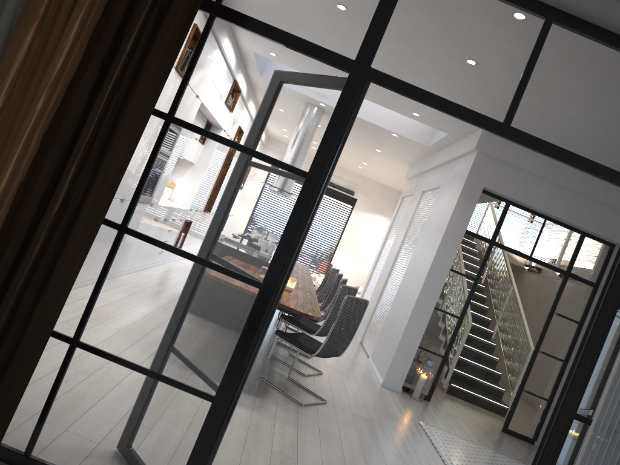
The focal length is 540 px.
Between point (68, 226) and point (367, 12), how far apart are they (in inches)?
59.2

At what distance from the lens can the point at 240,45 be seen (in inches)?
91.1

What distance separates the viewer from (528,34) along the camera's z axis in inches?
92.1

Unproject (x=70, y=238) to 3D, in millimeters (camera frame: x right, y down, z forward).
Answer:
(-847, 70, 1898)

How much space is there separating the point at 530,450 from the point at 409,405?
1622 millimetres

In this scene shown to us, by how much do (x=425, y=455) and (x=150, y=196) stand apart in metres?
3.55

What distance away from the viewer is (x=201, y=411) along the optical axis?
7.51 ft

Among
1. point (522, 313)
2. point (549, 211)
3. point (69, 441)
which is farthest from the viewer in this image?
point (522, 313)

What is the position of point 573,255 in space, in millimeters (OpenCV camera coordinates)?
(3296, 468, 6725)

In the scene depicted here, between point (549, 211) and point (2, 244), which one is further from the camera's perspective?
point (549, 211)

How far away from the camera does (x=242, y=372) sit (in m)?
2.28

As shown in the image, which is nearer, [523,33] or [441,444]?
[523,33]

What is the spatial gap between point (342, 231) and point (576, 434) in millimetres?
12704

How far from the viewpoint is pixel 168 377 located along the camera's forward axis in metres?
2.29

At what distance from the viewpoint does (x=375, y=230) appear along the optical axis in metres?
14.9

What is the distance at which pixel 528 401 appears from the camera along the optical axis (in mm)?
6701

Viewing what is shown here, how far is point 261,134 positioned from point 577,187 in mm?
5427

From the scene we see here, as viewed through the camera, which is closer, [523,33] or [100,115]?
[100,115]

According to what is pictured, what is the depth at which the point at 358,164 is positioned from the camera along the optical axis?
13.3 meters

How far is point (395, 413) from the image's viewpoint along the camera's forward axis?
5.49 meters

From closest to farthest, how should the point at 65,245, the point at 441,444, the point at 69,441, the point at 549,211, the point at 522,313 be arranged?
the point at 65,245 < the point at 69,441 < the point at 441,444 < the point at 549,211 < the point at 522,313

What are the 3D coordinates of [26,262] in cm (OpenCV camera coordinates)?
(-100, 16, 190)

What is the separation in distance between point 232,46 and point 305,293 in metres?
3.43
